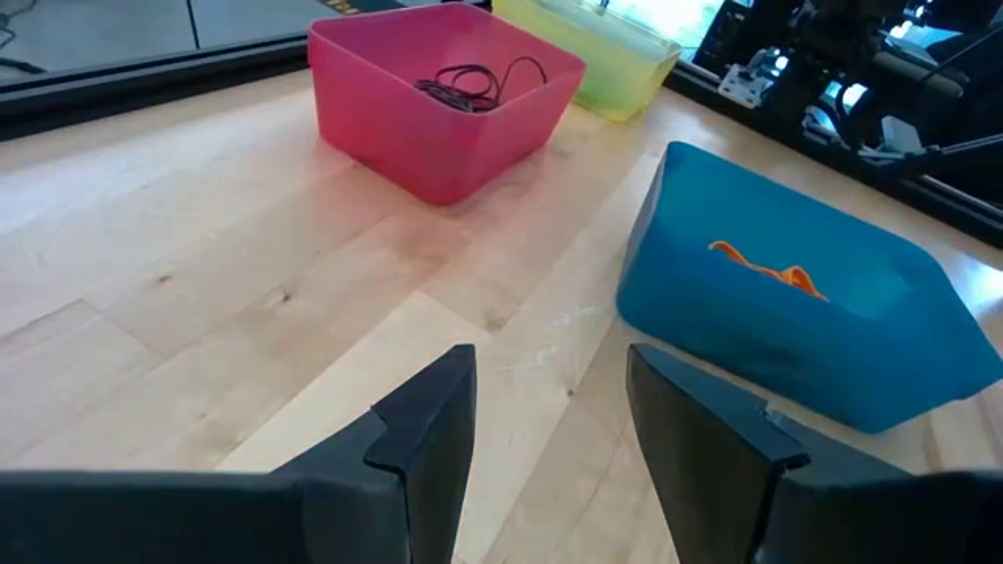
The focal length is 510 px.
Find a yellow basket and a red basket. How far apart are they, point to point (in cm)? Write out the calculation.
Yellow basket: pixel (629, 54), depth ~ 48.3 cm
Red basket: pixel (441, 149), depth ~ 28.8 cm
Difference in the image plane ~ 21.2 cm
Depth difference = 48.3 - 28.8 = 19.5 cm
Distance = sqrt(difference in the image plane**2 + depth difference**2) = sqrt(21.2**2 + 19.5**2) = 28.8 cm
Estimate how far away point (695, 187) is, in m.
0.345
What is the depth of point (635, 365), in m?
0.103
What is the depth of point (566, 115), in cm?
48.7
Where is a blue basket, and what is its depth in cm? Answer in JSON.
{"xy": [879, 353], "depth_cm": 24.4}
